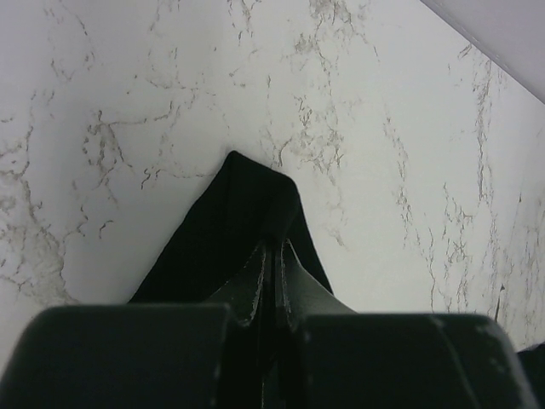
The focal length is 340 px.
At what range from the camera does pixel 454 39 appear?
214 millimetres

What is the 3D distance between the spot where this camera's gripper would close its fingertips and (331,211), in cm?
4.2

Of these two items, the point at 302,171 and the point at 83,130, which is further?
the point at 302,171

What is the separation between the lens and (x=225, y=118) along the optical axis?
0.14m

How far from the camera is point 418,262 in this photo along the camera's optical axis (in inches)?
8.89

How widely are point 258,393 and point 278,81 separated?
0.12 metres

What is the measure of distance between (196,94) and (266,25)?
0.04 metres

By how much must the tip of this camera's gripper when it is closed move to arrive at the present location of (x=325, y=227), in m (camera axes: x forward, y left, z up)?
(0.025, -0.027, 0.008)

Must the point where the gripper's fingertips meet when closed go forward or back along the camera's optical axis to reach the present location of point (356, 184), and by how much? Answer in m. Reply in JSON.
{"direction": "forward", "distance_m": 0.033}

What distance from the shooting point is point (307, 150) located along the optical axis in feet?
0.53

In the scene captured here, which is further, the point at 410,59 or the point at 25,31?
the point at 410,59

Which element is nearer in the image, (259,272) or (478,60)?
(259,272)

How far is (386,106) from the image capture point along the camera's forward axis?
187 millimetres

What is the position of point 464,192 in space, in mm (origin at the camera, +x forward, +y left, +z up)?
(247, -140, 10)

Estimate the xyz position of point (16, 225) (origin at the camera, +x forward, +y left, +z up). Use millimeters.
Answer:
(102, 81, -6)

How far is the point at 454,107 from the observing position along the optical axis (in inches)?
8.84

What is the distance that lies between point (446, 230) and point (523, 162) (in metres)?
0.13

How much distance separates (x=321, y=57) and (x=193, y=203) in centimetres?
9.1

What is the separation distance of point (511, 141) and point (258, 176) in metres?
0.25

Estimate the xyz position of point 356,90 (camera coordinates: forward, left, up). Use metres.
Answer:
(0.173, -0.041, 0.060)

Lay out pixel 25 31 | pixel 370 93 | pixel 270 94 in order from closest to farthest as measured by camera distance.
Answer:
pixel 25 31 < pixel 270 94 < pixel 370 93

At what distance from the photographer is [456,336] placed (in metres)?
0.03

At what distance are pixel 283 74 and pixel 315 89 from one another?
0.062 feet

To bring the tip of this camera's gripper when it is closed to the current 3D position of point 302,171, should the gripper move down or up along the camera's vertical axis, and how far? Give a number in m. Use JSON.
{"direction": "up", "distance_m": 0.035}

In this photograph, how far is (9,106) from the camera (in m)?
0.10

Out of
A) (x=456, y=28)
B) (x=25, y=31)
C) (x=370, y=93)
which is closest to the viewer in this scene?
(x=25, y=31)

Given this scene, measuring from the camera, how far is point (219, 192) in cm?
13.7
